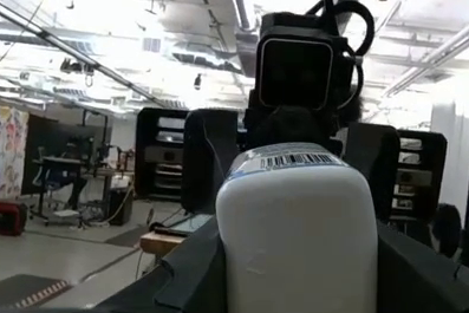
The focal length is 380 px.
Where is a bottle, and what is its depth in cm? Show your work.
Location: (297, 256)
Opposite edges: (226, 263), (376, 247)
Apparent size = sqrt((376 - 226)**2 + (263 - 247)**2) = 151 px
Physical size ~ 3.4 cm
Distance from the camera = focal length * physical size / apparent size = 380 * 3.4 / 151 = 8.6 cm
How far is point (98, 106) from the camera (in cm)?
530.8
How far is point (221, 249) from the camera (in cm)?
8.6
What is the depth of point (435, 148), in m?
0.226
